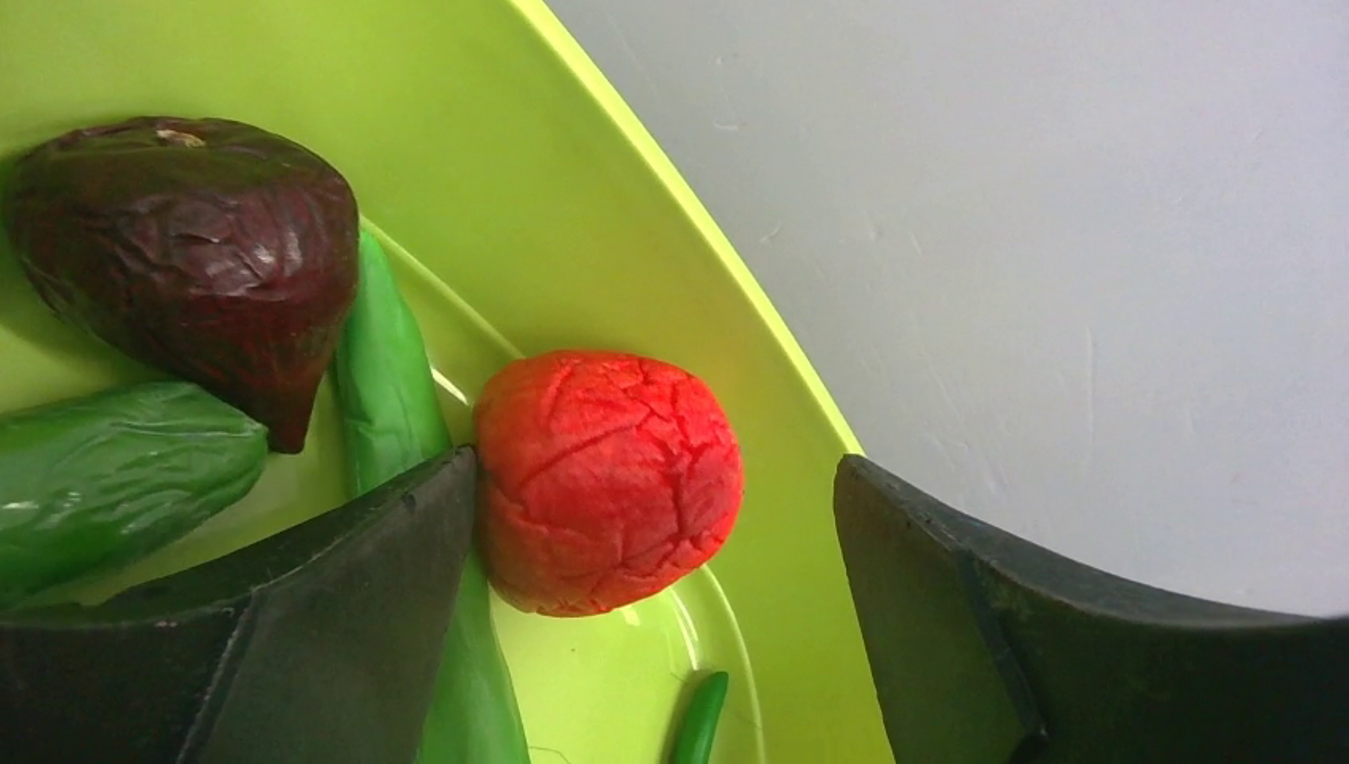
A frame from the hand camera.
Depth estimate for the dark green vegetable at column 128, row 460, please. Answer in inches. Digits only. 4.1
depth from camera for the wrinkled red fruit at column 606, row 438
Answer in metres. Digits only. 0.145
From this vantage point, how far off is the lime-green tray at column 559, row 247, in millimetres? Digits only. 164
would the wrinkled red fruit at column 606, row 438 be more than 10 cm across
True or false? false
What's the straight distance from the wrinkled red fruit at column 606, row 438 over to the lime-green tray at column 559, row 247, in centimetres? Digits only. 5.0
